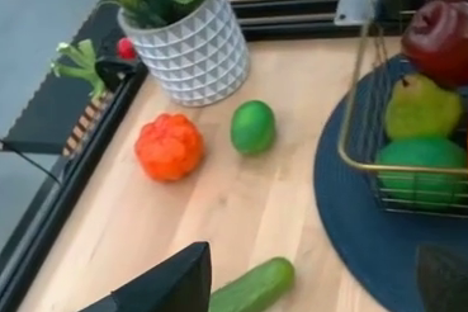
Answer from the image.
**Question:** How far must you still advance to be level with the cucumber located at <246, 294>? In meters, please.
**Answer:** I'd say 0.210 m.

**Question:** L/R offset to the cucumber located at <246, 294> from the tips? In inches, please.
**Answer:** It comes to 1.4 in to the left.

